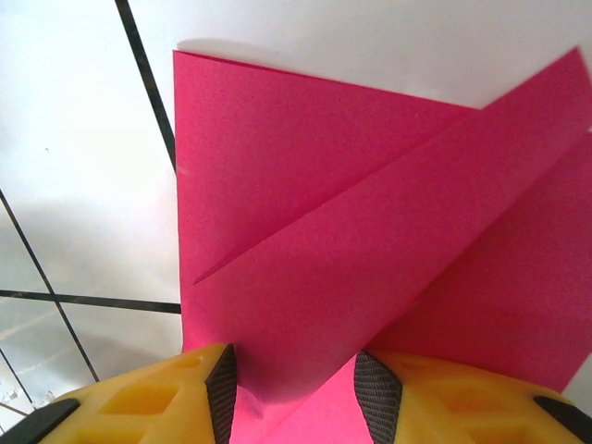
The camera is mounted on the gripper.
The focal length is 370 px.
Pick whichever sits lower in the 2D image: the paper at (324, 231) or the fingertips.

The fingertips.

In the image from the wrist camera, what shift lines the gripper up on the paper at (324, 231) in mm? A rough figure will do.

Right: 4 mm / up: 38 mm.

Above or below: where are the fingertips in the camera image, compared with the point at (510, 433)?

Above.

